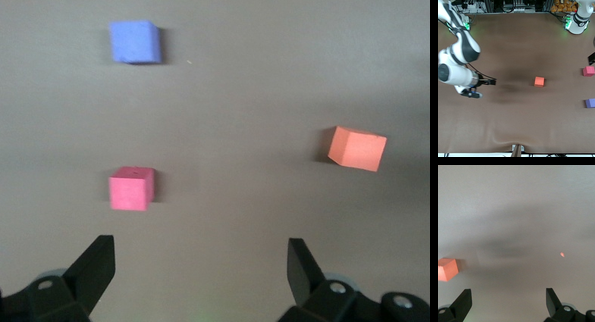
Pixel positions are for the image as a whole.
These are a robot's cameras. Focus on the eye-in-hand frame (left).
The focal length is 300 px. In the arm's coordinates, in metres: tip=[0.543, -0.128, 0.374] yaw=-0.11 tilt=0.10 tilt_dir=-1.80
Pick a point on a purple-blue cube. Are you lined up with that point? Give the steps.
Purple-blue cube: pixel (134, 39)
Where the gripper would land: (216, 137)
Offset right in the picture ≈ -0.121 m
Offset up in the picture ≈ 0.164 m
Picture right, in the arm's axes = (cos(yaw), sin(yaw)) = (cos(-0.11), sin(-0.11)) = (0.994, -0.110)
Picture up, in the arm's axes = (-sin(yaw), cos(yaw)) = (0.110, 0.994)
Move = offset right · picture right + offset up · picture up = -0.121 · (0.994, -0.110) + 0.164 · (0.110, 0.994) = (-0.102, 0.176) m
New position = tip + move = (0.543, -0.128) + (-0.102, 0.176) = (0.441, 0.048) m
Distance to move = √((-0.102)² + 0.176²) = 0.203 m
Lined up (within 0.02 m)? 0.203 ≥ 0.02, so no
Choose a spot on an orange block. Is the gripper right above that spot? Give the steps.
Orange block: pixel (356, 148)
Where the gripper would land: (216, 137)
Offset right in the picture ≈ 0.231 m
Offset up in the picture ≈ -0.012 m
Picture right, in the arm's axes = (cos(yaw), sin(yaw)) = (cos(-0.11), sin(-0.11)) = (0.994, -0.110)
Picture up, in the arm's axes = (-sin(yaw), cos(yaw)) = (0.110, 0.994)
Move = offset right · picture right + offset up · picture up = 0.231 · (0.994, -0.110) + (-0.012) · (0.110, 0.994) = (0.228, -0.037) m
New position = tip + move = (0.543, -0.128) + (0.228, -0.037) = (0.771, -0.165) m
Distance to move = √(0.228² + (-0.037)²) = 0.231 m
Lined up (within 0.02 m)? 0.231 ≥ 0.02, so no
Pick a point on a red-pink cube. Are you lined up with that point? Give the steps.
Red-pink cube: pixel (132, 187)
Where the gripper would land: (216, 137)
Offset right in the picture ≈ -0.145 m
Offset up in the picture ≈ -0.075 m
Picture right, in the arm's axes = (cos(yaw), sin(yaw)) = (cos(-0.11), sin(-0.11)) = (0.994, -0.110)
Picture up, in the arm's axes = (-sin(yaw), cos(yaw)) = (0.110, 0.994)
Move = offset right · picture right + offset up · picture up = -0.145 · (0.994, -0.110) + (-0.075) · (0.110, 0.994) = (-0.152, -0.059) m
New position = tip + move = (0.543, -0.128) + (-0.152, -0.059) = (0.391, -0.187) m
Distance to move = √((-0.152)² + (-0.059)²) = 0.163 m
Lined up (within 0.02 m)? 0.163 ≥ 0.02, so no
